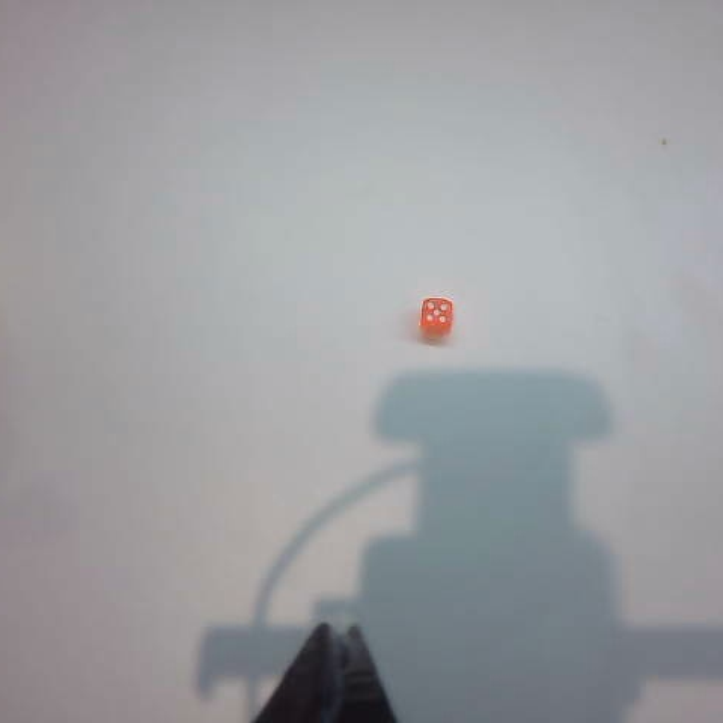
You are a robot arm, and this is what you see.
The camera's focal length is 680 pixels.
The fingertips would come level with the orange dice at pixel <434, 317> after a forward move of 17 centimeters.
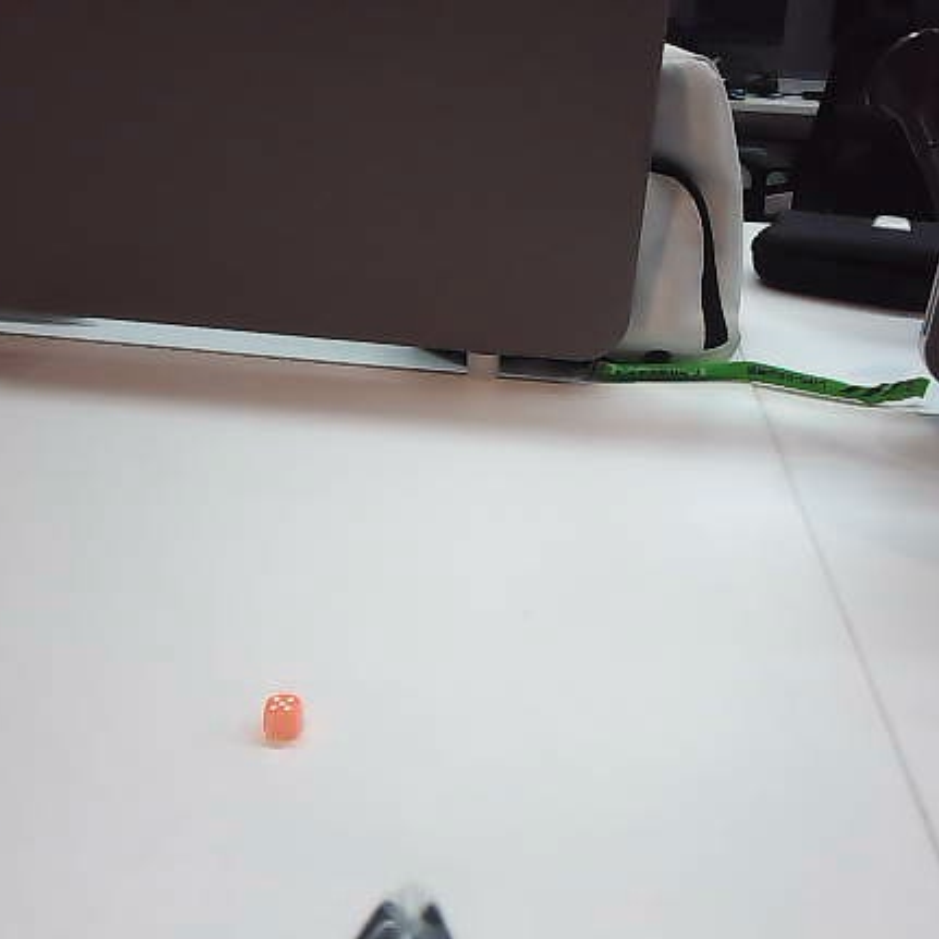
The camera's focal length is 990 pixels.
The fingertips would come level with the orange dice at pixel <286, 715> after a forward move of 20 centimeters.
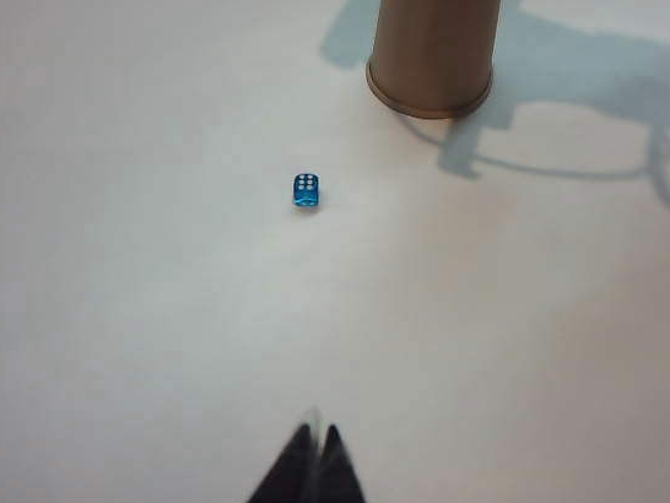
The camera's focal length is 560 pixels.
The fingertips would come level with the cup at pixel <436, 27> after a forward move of 21 centimeters.
